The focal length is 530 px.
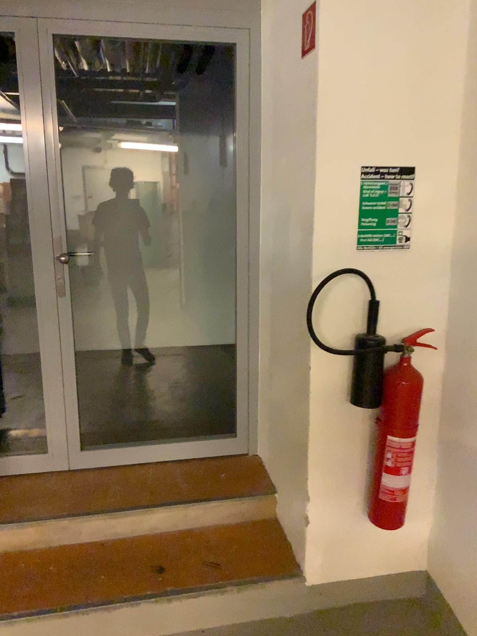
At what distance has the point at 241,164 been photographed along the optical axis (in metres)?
2.54

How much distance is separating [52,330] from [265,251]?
42.1 inches

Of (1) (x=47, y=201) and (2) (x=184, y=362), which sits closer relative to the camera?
(1) (x=47, y=201)

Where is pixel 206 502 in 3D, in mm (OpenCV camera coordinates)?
(-140, 858, 2387)

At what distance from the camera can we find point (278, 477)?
2.32 metres

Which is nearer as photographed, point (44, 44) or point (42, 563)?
point (42, 563)

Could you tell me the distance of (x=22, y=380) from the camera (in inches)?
181

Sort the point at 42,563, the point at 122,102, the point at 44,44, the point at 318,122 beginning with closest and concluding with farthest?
the point at 318,122, the point at 42,563, the point at 44,44, the point at 122,102

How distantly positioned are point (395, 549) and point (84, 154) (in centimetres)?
373

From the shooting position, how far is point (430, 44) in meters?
1.76

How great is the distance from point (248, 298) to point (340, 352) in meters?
0.81

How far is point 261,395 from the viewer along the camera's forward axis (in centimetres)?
260

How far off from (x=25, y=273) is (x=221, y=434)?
267 centimetres

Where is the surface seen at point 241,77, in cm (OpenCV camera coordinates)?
(2, -109, 247)

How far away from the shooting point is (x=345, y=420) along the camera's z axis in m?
1.96

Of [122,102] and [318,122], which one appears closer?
[318,122]

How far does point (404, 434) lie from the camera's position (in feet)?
6.08

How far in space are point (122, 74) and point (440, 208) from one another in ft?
10.8

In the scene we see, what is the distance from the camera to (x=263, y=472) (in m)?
2.56

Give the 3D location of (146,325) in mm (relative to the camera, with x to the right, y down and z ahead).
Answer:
(-816, 130, 4770)

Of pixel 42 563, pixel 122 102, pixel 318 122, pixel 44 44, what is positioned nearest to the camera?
pixel 318 122

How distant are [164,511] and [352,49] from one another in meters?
1.96

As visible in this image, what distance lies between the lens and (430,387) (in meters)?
2.01
